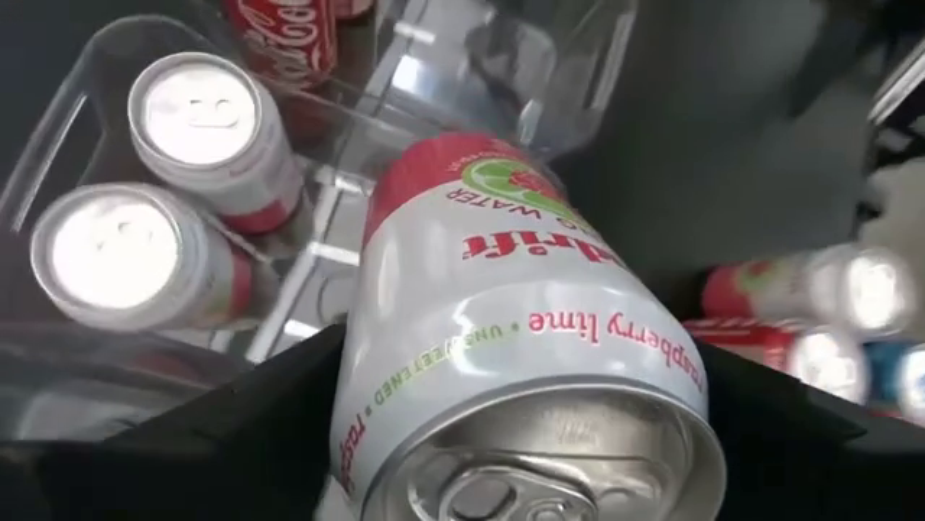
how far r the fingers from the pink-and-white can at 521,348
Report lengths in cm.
roughly 4.5 centimeters
